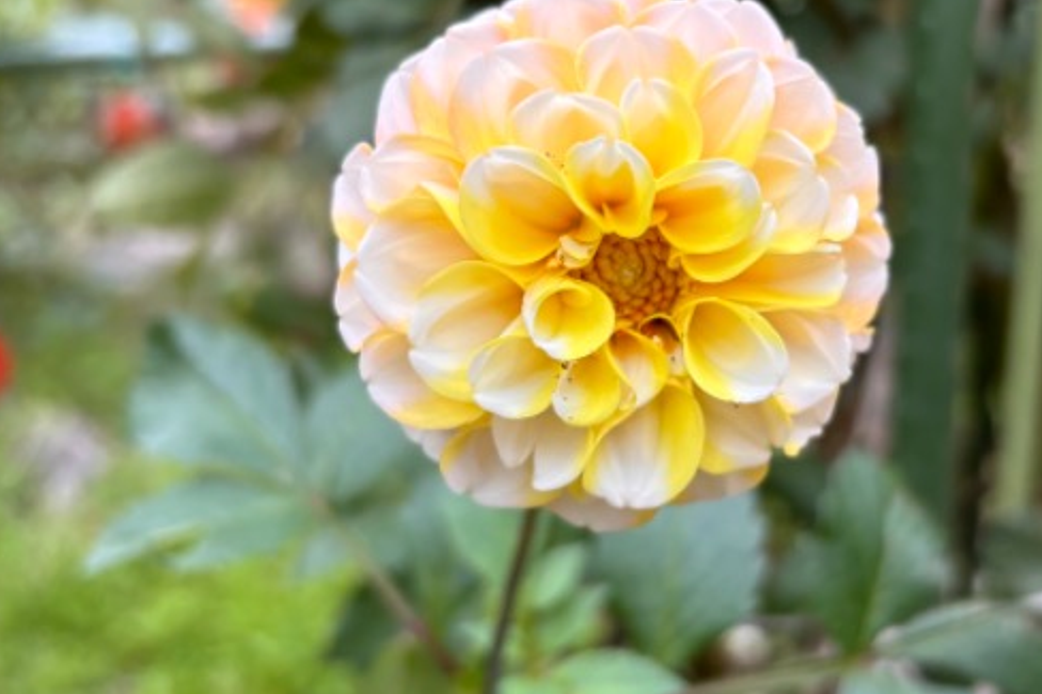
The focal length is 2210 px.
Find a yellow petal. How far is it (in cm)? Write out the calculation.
Location: (788, 280)
Edge pixels: (705, 293), (844, 272)
Apparent size = sqrt((844 - 705)**2 + (293 - 272)**2) = 141 px
Actual size ~ 2.3 cm
Depth = focal length * actual size / apparent size = 2210 * 2.3 / 141 = 36.0 cm
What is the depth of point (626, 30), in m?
0.353
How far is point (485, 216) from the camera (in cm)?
34.9
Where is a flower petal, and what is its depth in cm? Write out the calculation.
Location: (650, 453)
Edge pixels: (605, 498), (697, 404)
Apparent size = sqrt((697 - 605)**2 + (498 - 404)**2) = 132 px
Actual size ~ 2.1 cm
Depth = focal length * actual size / apparent size = 2210 * 2.1 / 132 = 35.2 cm
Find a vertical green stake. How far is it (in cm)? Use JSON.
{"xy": [942, 65], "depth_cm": 51.7}
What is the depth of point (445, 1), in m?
0.580
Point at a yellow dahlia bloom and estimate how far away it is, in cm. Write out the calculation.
Location: (611, 250)
Edge pixels: (364, 374), (859, 122)
Apparent size = sqrt((859 - 364)**2 + (374 - 122)**2) = 555 px
Actual size ~ 8.9 cm
Depth = focal length * actual size / apparent size = 2210 * 8.9 / 555 = 35.4 cm
